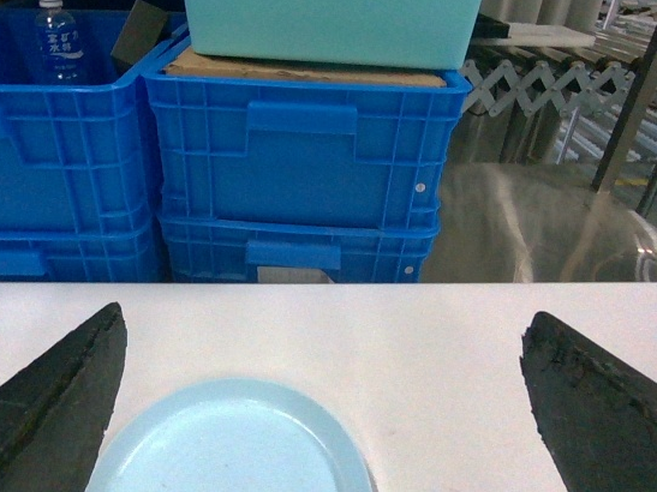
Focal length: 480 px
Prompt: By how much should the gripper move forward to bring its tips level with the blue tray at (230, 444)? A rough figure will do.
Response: 14 cm in the pointing direction.

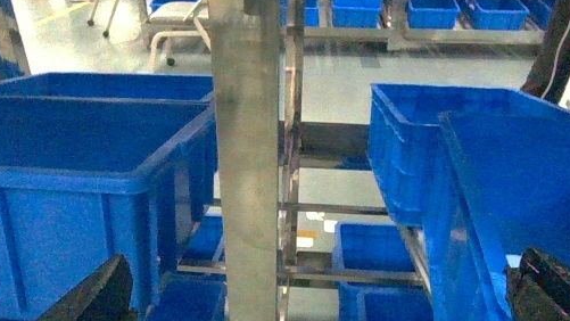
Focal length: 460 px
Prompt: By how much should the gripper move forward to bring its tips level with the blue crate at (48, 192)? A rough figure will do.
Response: 27 cm in the pointing direction.

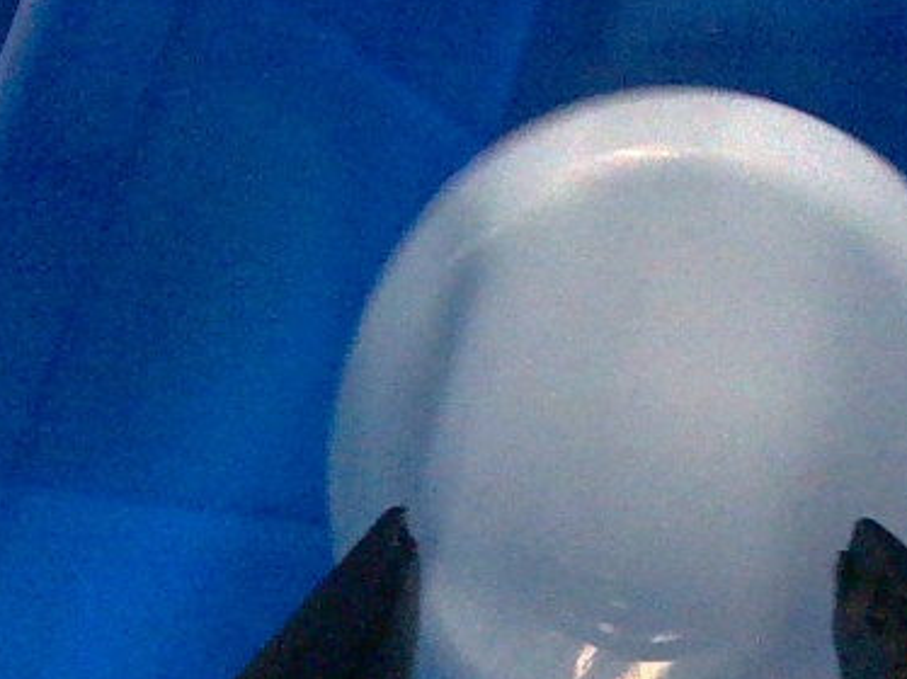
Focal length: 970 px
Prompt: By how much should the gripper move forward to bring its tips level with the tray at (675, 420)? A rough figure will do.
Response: 15 cm in the pointing direction.

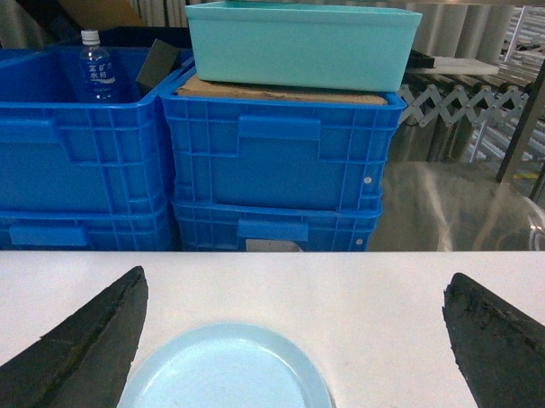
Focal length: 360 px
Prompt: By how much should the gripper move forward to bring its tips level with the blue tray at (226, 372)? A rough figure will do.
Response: 14 cm in the pointing direction.

